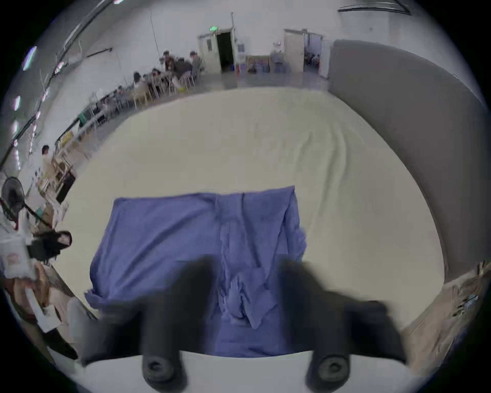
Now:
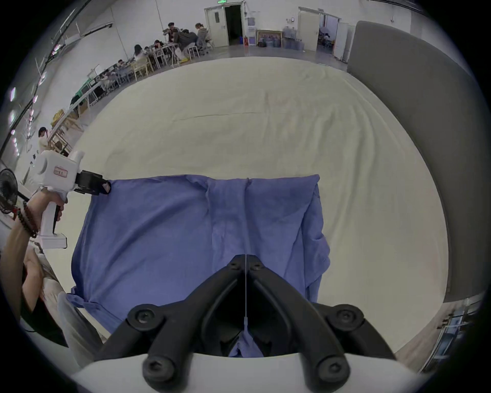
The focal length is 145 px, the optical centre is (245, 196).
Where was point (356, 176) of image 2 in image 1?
[330, 182]
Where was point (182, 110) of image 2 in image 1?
[187, 141]
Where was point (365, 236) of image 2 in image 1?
[340, 226]
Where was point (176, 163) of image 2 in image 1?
[188, 183]
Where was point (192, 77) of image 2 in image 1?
[191, 109]
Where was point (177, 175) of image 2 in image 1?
[190, 192]
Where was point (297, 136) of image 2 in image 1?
[280, 157]
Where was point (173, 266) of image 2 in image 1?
[190, 259]
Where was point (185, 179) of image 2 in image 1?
[198, 196]
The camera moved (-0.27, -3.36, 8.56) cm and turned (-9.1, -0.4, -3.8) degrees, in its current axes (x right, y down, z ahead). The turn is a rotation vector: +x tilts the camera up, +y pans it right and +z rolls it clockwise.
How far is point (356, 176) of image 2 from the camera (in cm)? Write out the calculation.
In image 1: (330, 182)
Lens distortion: too large to triangulate
Depth by eye ≈ 24.1 cm
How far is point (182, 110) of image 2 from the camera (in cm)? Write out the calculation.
In image 1: (187, 141)
Lens distortion: too large to triangulate
Depth by eye ≈ 37.8 cm
